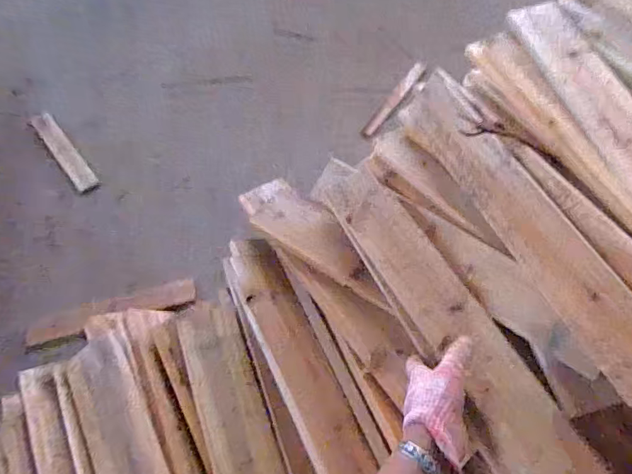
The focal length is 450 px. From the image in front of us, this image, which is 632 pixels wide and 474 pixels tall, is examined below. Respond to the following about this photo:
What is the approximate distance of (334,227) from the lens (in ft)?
2.300

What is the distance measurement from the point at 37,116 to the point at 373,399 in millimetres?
2216

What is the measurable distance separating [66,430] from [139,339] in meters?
0.145

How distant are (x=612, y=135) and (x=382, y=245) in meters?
0.347

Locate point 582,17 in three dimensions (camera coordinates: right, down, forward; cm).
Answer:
(42.5, -35.0, 65.7)

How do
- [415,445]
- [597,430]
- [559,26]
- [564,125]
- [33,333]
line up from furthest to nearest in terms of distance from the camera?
[33,333] → [559,26] → [564,125] → [597,430] → [415,445]

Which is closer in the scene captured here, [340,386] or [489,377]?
[489,377]

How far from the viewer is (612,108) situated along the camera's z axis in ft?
1.868

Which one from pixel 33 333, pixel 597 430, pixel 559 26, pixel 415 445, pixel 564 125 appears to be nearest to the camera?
pixel 415 445

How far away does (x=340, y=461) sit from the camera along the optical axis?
0.583 m

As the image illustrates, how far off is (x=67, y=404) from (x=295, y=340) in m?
0.345

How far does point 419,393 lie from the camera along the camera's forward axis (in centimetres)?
48.4

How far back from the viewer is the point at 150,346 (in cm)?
75.7

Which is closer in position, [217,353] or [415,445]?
[415,445]

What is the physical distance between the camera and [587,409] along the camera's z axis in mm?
519

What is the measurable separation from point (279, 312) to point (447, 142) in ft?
1.173

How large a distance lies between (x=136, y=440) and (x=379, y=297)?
0.382 metres

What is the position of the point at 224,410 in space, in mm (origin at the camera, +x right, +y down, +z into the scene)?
(-124, 243, 679)

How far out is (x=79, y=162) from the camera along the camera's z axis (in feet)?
7.324

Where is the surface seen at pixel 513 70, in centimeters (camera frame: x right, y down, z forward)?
(31.5, -26.5, 67.6)

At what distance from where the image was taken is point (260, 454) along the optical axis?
2.113 ft

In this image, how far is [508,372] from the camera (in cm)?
56.4

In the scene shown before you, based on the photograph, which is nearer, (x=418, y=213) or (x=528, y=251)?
(x=528, y=251)
